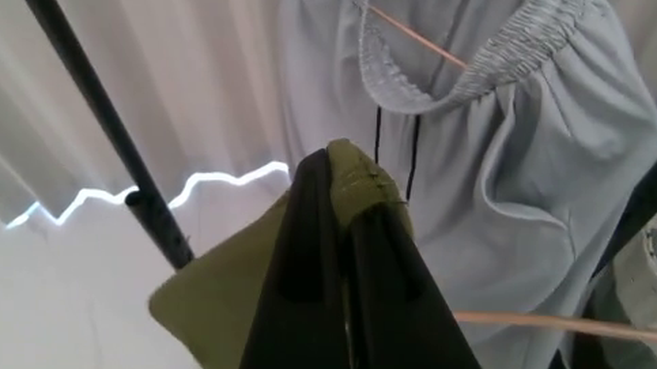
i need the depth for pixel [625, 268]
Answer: It's roughly 82.1 centimeters from the lens.
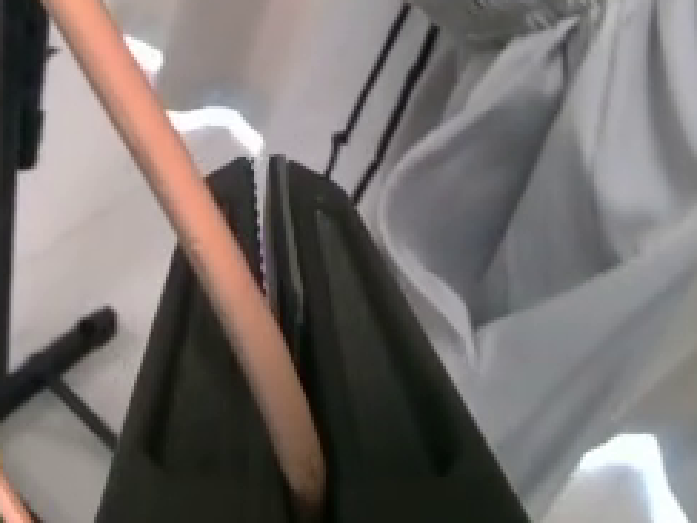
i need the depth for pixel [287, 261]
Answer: It's roughly 10.8 centimeters from the lens.
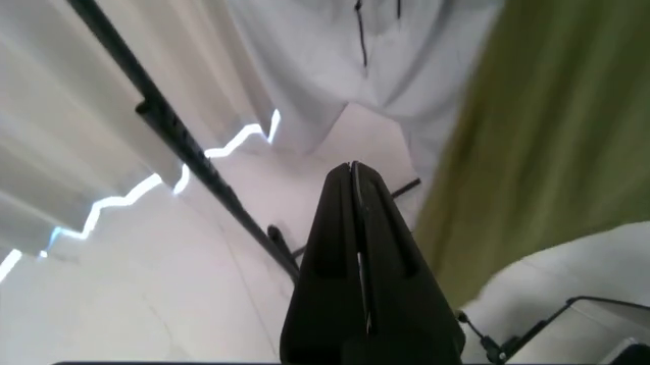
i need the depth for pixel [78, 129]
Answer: It's roughly 100.0 centimeters from the lens.
